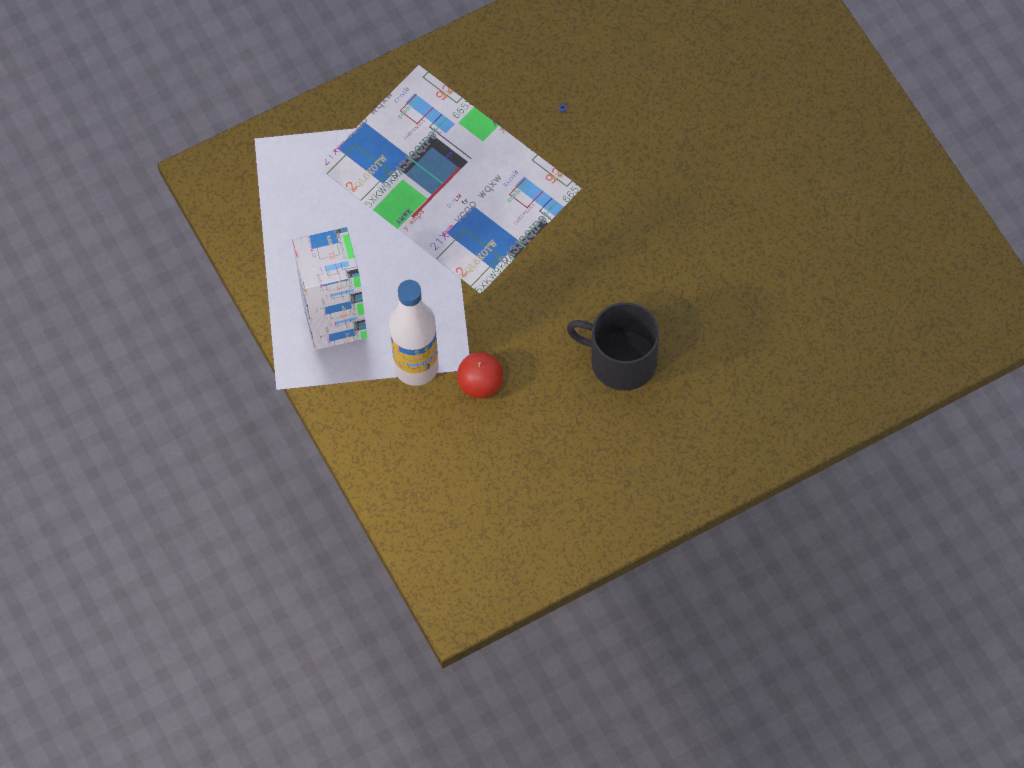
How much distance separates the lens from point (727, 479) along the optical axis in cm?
430.7

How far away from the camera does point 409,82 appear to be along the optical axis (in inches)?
179.25

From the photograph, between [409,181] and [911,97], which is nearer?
[409,181]

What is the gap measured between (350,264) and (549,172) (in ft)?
1.299

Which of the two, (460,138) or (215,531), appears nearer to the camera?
(460,138)

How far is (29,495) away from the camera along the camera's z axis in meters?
5.083

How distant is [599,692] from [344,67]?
115.2cm

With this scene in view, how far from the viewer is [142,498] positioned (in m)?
5.079

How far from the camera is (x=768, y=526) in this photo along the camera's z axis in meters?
5.049

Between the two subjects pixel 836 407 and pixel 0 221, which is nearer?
pixel 836 407

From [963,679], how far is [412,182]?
1.180 metres

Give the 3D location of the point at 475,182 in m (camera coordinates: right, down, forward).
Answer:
(-0.050, -0.275, 4.488)

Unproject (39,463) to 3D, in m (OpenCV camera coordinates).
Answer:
(-0.735, 0.124, 5.105)

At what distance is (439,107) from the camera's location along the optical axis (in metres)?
4.537

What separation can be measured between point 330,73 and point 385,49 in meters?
0.100

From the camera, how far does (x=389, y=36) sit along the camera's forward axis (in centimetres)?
540.8

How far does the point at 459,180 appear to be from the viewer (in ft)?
14.731

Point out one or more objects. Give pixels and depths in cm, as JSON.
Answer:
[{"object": "mug", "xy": [621, 345], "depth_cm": 438.3}]
